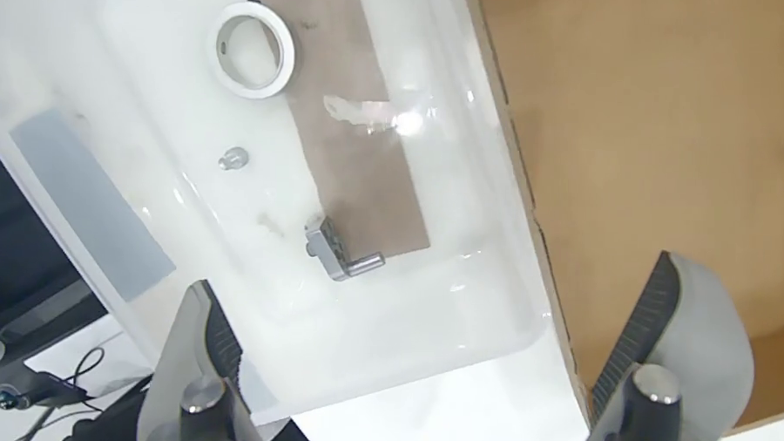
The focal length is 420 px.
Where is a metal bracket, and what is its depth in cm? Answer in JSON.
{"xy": [335, 252], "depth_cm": 26.5}
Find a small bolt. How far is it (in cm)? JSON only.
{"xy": [233, 159], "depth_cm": 25.4}
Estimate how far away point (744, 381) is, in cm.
8.3
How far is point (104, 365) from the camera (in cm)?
74.7
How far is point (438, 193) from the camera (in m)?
0.27
